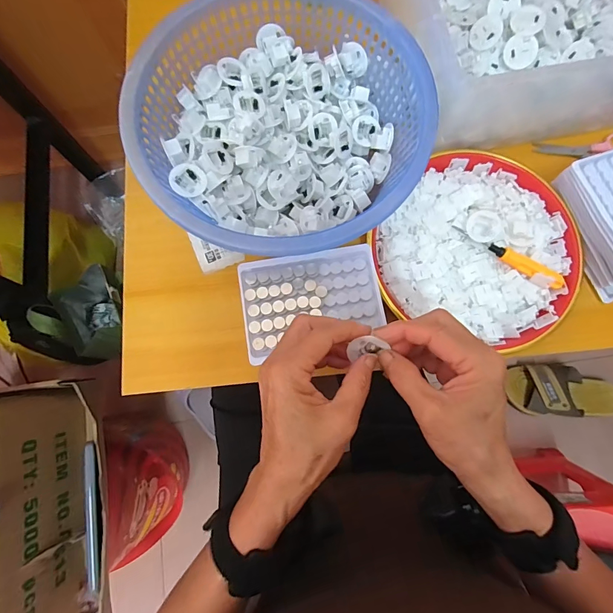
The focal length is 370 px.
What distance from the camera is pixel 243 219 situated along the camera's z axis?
36.9 centimetres

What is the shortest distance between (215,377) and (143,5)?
46.7 centimetres

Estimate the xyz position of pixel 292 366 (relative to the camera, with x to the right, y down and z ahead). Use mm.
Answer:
(-9, 38, 235)

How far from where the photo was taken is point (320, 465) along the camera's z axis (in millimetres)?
231

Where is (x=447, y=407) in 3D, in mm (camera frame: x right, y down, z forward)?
(89, 63, 232)

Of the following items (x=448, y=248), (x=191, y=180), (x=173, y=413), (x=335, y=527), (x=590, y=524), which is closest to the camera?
(x=335, y=527)

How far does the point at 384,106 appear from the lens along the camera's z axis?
0.391 metres

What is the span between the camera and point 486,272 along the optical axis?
379 millimetres

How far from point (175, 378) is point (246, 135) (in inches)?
10.09

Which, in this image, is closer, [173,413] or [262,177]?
[262,177]

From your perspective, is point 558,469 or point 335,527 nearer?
point 335,527

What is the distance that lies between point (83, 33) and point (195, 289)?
561 mm

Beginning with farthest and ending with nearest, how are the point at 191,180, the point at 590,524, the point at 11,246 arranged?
the point at 11,246 > the point at 590,524 > the point at 191,180

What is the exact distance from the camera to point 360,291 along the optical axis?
13.80 inches

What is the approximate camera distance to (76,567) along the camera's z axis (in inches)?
18.20

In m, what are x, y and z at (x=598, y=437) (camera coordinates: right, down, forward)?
(0.694, 0.310, 0.869)

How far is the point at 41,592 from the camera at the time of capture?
1.332ft

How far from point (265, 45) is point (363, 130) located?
13.5cm

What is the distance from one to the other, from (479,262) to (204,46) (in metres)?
0.363

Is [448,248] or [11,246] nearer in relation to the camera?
[448,248]

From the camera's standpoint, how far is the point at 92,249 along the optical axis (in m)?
0.852

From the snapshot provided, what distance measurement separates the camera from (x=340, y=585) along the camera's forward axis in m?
0.242

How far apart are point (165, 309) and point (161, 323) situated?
0.051 feet
